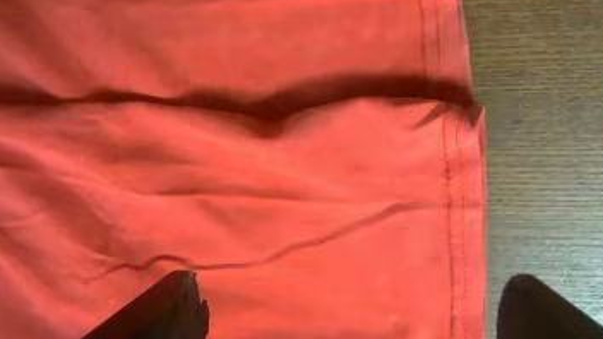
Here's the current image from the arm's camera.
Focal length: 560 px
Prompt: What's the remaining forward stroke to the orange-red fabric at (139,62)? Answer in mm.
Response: Around 166 mm forward.

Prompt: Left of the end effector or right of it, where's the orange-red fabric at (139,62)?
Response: Looks like left.

